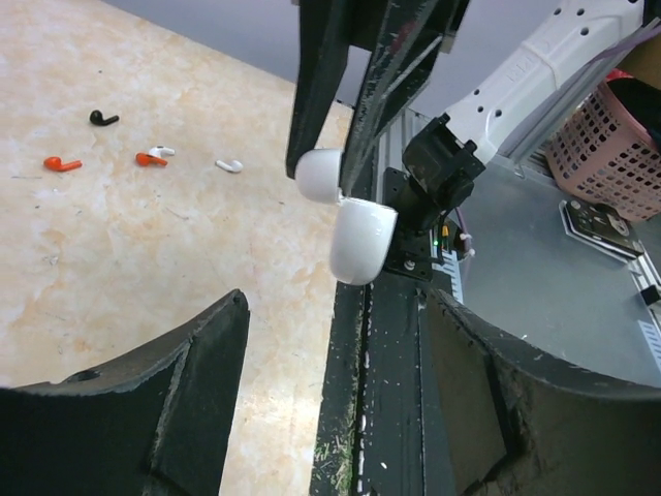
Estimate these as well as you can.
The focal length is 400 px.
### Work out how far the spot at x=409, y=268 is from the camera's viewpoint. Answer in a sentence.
The spot at x=409, y=268 sits about 508mm away.

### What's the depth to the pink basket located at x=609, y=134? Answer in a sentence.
The depth is 722mm.

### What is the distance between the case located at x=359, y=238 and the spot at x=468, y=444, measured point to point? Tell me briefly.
Roughly 68mm in a straight line.

